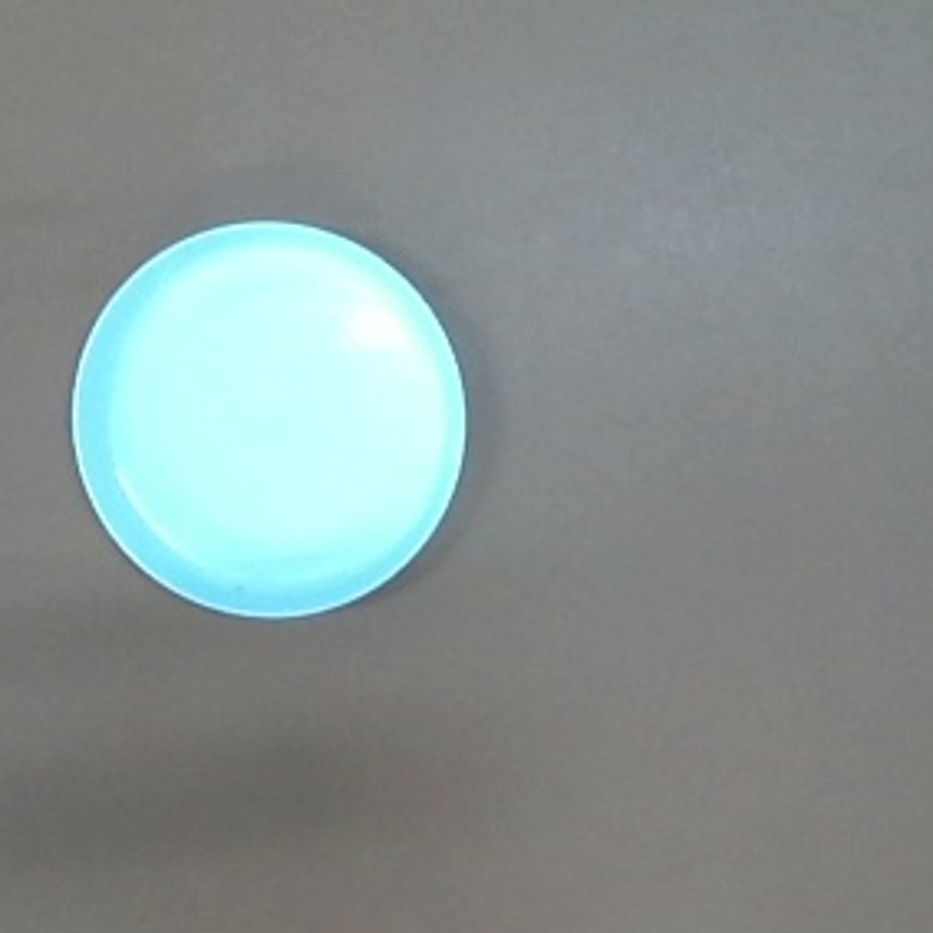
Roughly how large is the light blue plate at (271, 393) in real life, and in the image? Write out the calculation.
Real span ≈ 18.6 cm
Opposite edges: (268, 222), (268, 614)
Span in pixels = 614 - 222 = 392 px
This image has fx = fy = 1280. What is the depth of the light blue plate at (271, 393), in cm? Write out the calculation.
Distance from the camera = focal length * real span / span in pixels = 1280 * 18.6 / 392 = 60.7 cm
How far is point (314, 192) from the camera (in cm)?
60.0
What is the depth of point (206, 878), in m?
0.653
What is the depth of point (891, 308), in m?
0.602
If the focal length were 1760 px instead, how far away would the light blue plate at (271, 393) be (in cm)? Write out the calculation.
Distance from the camera = focal length * real span / span in pixels = 1760 * 18.6 / 392 = 83.5 cm
